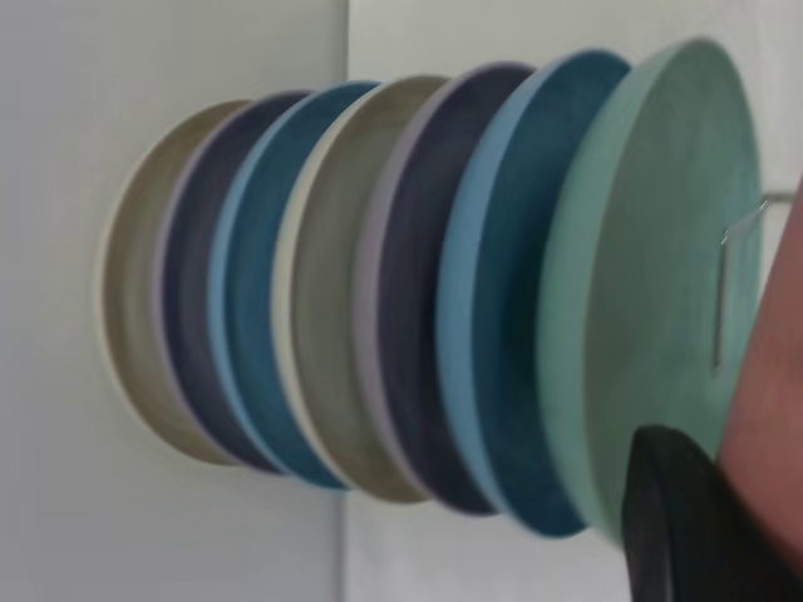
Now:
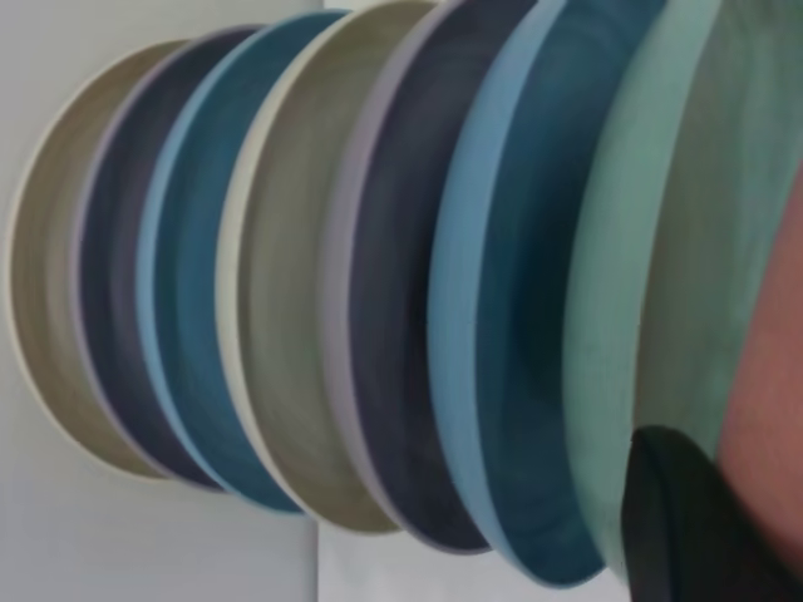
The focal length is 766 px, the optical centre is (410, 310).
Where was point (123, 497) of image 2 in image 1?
[175, 484]
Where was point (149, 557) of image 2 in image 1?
[195, 538]
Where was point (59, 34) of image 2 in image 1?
[137, 93]
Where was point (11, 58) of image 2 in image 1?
[99, 113]
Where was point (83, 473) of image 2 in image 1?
[143, 462]
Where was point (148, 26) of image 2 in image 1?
[209, 87]
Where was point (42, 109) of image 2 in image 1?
[122, 155]
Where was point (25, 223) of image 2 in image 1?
[113, 250]
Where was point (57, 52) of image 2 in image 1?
[135, 108]
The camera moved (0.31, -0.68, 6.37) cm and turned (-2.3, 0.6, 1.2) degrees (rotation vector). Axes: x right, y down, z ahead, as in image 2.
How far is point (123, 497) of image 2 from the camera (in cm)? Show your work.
Match in image 1: (175, 484)
Lens distortion: small
With the camera's turn undone = (175, 484) rotated by (2.3, -0.6, -1.2) degrees = (172, 457)
Disparity in x = 172 - 123 = 49 px
Pixels from centre = 172 - 410 = -238 px
Depth = (focal length × move right - pixels from centre × move ahead) / disparity = (766 × 0.31 - (-238) × 6.37) / 49 = (237.46 - (-1516.06)) / 49 = 1753.52 / 49 = 35.8 cm
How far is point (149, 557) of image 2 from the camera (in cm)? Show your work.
Match in image 1: (195, 538)
Lens distortion: small
With the camera's turn undone = (195, 538) rotated by (2.3, -0.6, -1.2) degrees = (193, 510)
Disparity in y = 510 - 557 = -47 px
Pixels from centre = 510 - 310 = 200 px
Depth = (focal length × move down - pixels from centre × move ahead) / disparity = (766 × (-0.68) - 200 × 6.37) / (-47) = (-520.88 - 1274) / (-47) = -1794.88 / (-47) = 38.2 cm
